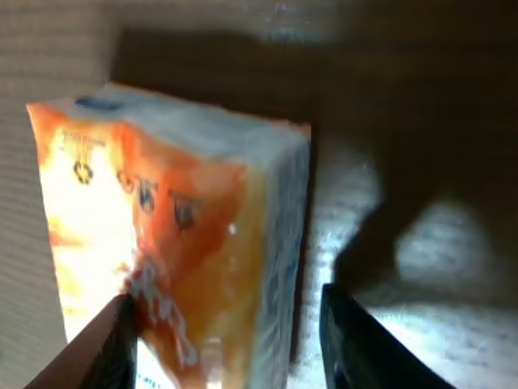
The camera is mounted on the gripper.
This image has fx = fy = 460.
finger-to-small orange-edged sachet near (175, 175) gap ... 4.0cm.
